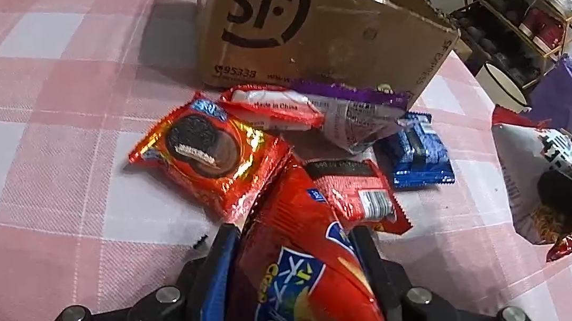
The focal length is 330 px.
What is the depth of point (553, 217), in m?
0.139
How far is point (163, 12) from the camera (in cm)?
31.0
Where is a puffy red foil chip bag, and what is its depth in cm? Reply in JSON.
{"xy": [219, 157], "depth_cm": 18.7}
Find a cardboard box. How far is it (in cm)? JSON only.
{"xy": [289, 7], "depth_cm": 21.0}
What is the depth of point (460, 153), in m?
0.326
